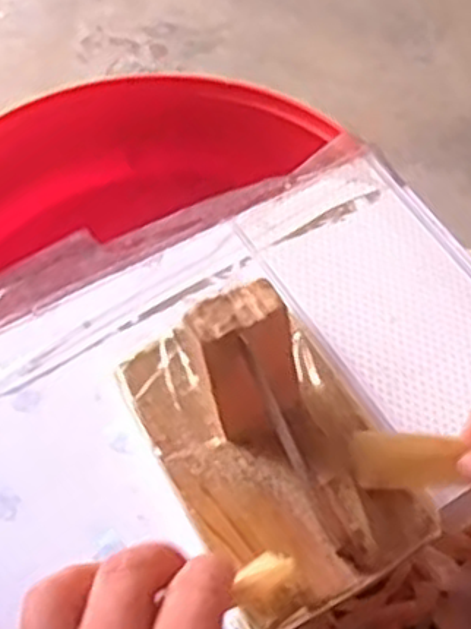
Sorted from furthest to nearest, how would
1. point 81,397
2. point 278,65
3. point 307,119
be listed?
point 278,65, point 307,119, point 81,397

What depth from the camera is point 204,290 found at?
1.503 ft

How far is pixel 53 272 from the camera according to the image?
47.0 cm

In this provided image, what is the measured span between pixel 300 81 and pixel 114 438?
0.735 m

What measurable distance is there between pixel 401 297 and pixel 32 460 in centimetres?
19.2

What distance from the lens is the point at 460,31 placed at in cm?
108.1

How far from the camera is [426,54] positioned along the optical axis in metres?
1.059

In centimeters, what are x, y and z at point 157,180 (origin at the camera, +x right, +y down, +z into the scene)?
(-5.1, -9.0, 62.1)

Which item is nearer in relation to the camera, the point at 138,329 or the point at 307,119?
the point at 138,329

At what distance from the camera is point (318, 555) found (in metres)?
0.364

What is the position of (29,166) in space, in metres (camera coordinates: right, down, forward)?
(-0.125, -0.091, 0.576)

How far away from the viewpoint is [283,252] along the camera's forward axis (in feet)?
1.547

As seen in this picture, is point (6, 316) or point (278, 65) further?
point (278, 65)

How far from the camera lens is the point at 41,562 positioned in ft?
1.276

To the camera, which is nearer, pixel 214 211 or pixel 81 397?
pixel 81 397

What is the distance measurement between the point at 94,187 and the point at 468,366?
29.6 centimetres

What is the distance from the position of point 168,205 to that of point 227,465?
285mm

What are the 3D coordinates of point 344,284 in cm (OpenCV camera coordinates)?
(5.6, -1.5, 45.9)

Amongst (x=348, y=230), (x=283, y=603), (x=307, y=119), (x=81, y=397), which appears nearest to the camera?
(x=283, y=603)

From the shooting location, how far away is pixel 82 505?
404 millimetres

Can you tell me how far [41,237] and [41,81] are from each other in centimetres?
48.8

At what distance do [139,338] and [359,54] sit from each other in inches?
28.58

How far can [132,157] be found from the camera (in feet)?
1.977
